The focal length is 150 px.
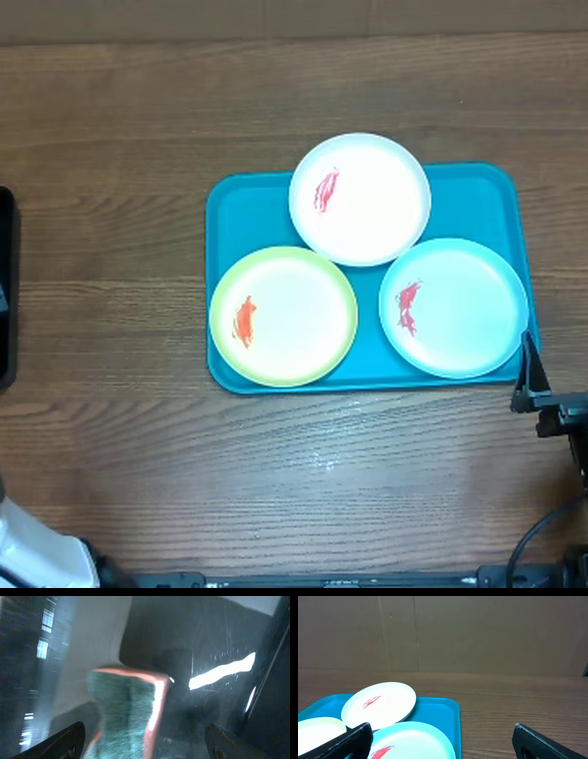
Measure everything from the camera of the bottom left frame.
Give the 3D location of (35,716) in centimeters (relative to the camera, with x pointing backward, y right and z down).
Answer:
(-13.6, -10.3, 3.6)

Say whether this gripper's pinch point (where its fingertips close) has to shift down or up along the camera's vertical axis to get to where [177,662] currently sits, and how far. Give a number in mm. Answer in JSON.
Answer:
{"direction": "up", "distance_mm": 45}

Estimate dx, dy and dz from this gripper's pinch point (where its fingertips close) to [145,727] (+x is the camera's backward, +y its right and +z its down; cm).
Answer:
(-0.1, 0.1, -0.1)

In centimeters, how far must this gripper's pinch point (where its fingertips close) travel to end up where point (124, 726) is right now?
1.4

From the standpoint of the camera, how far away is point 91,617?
0.12 m

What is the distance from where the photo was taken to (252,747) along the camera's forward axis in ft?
0.21

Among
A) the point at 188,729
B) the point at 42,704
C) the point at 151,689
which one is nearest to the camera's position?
the point at 151,689

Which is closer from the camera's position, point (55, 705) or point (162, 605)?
point (162, 605)

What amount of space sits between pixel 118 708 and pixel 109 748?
3.0 centimetres

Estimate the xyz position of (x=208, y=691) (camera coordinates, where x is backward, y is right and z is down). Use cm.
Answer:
(-11.0, 4.7, 1.0)

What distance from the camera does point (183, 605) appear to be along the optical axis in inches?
4.25

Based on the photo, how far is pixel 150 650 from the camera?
11.6 cm

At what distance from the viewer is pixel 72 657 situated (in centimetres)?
12.9

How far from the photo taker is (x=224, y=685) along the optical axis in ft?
0.35

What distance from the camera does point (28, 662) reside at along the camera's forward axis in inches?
4.87

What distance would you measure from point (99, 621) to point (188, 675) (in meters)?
0.09

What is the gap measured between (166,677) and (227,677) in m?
0.04

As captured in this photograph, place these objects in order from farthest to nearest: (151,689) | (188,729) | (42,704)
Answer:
(42,704) > (188,729) > (151,689)

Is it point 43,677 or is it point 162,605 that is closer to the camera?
point 162,605

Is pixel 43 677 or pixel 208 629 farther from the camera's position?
pixel 43 677

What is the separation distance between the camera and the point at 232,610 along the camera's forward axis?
0.335ft

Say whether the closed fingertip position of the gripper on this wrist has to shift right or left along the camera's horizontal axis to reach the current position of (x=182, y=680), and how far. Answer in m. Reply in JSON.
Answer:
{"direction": "right", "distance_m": 0.029}

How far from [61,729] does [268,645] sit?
0.18 metres

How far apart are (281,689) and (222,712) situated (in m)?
0.04

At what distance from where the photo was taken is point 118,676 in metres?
0.10

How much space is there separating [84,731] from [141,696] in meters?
0.04

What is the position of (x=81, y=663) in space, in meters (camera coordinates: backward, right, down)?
(-0.128, -0.056, -0.013)
